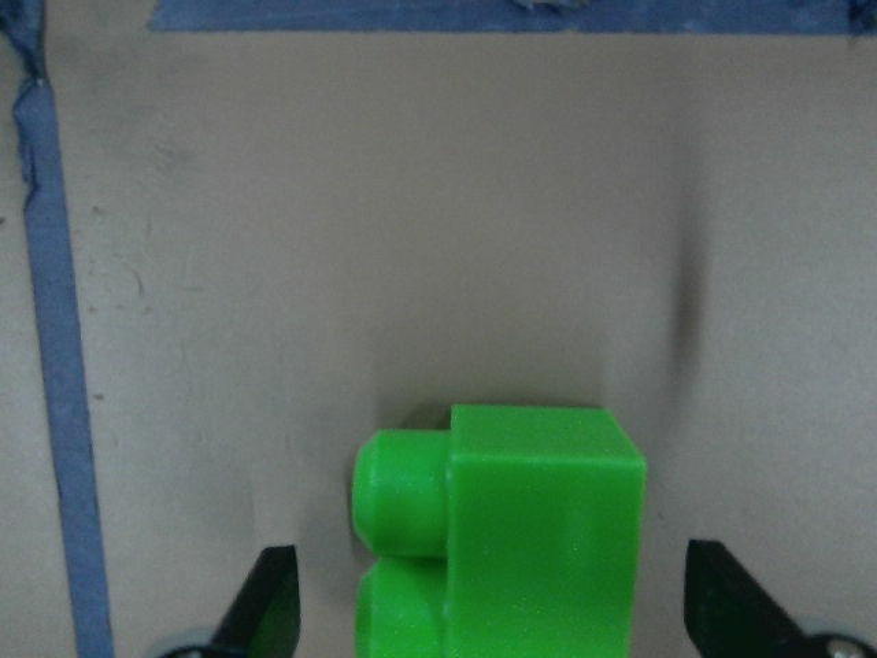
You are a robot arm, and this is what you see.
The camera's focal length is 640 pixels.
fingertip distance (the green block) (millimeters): 43
